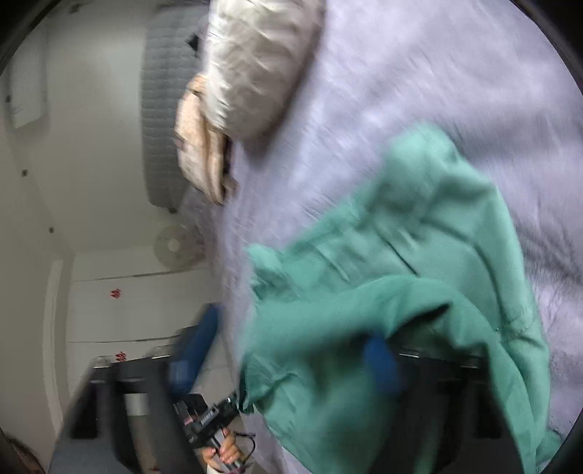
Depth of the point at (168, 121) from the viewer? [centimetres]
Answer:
Approximately 113.4 centimetres.
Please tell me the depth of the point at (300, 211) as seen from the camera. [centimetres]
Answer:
Approximately 23.4 centimetres.
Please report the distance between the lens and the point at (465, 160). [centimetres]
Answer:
Approximately 7.2 centimetres.
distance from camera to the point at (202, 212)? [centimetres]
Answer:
Approximately 133.8 centimetres.
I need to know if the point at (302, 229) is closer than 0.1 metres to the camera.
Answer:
No.
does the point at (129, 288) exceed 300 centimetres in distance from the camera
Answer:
No.
